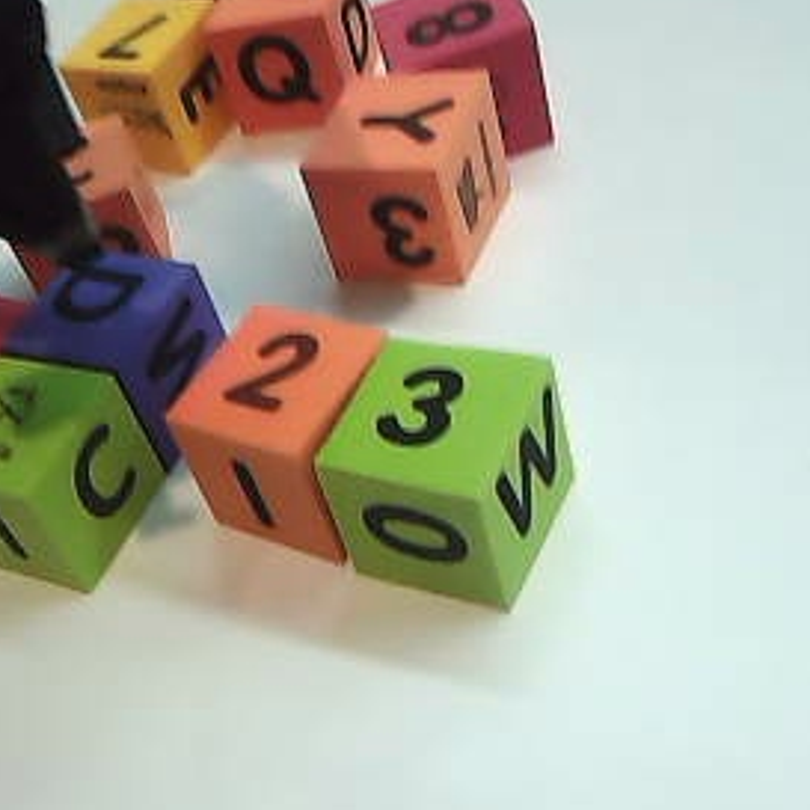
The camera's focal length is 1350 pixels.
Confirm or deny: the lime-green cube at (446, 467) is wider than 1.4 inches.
yes

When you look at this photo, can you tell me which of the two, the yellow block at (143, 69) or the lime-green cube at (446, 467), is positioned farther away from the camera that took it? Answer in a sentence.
Of the yellow block at (143, 69) and the lime-green cube at (446, 467), the more remote from the camera is the yellow block.

